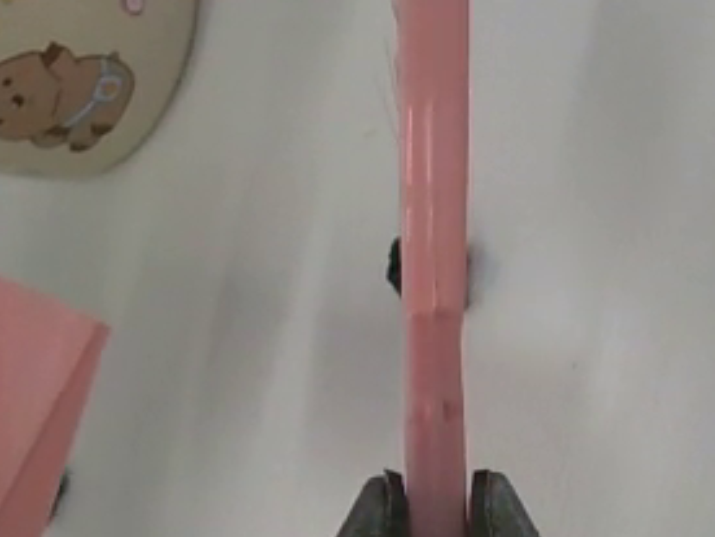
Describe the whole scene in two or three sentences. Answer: A gripper at the bottom edge holds a long pink object that runs up through the picture above a pale, whitish surface. A beige item with a cartoon bear on it is in the top left corner, and part of a pink object shows at the left edge. Small dark objects are partly hidden behind the pink items.
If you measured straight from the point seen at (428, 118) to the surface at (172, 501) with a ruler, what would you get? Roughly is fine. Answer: 507 millimetres
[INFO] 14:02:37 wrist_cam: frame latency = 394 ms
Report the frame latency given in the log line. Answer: 394 ms
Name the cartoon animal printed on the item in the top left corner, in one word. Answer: Bear
